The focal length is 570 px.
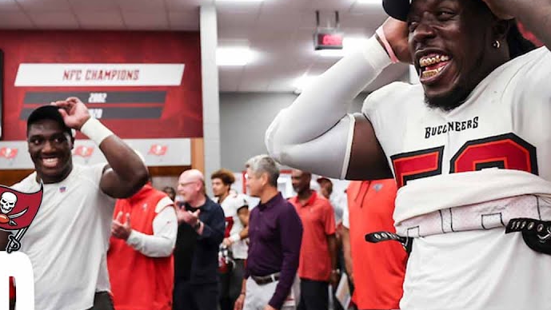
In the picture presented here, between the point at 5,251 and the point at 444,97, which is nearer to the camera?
the point at 444,97

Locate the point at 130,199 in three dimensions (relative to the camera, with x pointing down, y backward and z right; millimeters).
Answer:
(255, -3279, -823)

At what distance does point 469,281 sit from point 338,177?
438 millimetres

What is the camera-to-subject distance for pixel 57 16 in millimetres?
7425

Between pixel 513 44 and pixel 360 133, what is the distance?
35 centimetres

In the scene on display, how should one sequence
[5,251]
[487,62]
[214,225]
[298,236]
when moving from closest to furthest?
[487,62] < [5,251] < [298,236] < [214,225]

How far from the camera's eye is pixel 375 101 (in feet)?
3.90

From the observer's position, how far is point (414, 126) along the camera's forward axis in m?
1.06

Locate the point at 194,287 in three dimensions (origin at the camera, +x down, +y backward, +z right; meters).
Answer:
(1.03, -4.41, -0.62)

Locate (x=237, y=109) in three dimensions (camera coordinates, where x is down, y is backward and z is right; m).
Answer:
(-0.94, -11.79, -0.78)

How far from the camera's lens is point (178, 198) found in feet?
15.2

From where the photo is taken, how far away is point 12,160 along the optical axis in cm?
719

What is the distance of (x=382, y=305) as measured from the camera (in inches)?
109

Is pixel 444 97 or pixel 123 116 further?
pixel 123 116

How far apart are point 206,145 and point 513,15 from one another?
6486mm

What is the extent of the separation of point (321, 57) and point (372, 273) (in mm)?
7079

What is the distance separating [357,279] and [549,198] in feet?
6.90

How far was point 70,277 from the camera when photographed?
7.14 feet

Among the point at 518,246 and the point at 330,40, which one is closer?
the point at 518,246

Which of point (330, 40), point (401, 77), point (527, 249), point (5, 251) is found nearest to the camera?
point (527, 249)

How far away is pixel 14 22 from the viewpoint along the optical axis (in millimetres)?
7622

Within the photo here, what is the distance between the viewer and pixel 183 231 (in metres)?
4.67

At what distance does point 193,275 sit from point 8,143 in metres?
3.98
